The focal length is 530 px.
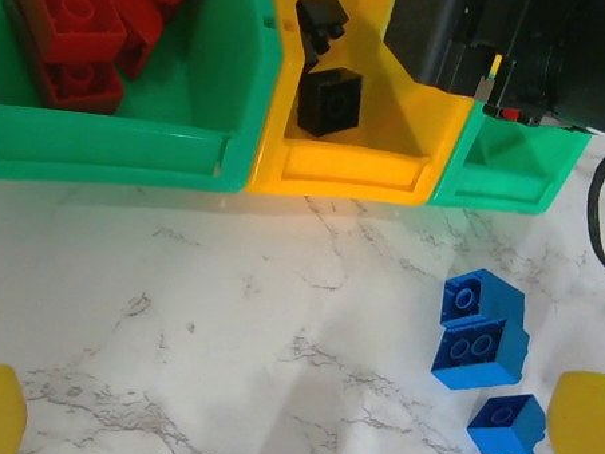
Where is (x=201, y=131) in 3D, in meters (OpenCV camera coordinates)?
(-0.044, -0.041, 0.226)

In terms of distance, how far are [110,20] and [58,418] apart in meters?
0.166

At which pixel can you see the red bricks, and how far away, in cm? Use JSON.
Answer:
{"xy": [68, 7], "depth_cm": 21.4}

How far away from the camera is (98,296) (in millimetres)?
225

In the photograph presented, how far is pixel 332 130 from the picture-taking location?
313 mm

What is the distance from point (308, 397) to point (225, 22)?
18.8 centimetres

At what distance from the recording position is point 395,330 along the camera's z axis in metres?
0.309

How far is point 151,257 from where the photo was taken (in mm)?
244

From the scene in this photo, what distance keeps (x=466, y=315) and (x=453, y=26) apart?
0.180m

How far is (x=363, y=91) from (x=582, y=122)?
0.566ft

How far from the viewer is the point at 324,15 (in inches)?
12.36

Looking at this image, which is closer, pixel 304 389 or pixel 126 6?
pixel 126 6

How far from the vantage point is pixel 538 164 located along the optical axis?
37.9 cm

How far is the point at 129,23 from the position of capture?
24.0 cm

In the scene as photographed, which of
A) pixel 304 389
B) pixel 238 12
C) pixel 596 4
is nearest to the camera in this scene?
pixel 596 4

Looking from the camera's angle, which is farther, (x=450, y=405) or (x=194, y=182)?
(x=450, y=405)

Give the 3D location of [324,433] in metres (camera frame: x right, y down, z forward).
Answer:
(0.011, 0.103, 0.262)

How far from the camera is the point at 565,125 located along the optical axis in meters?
0.220
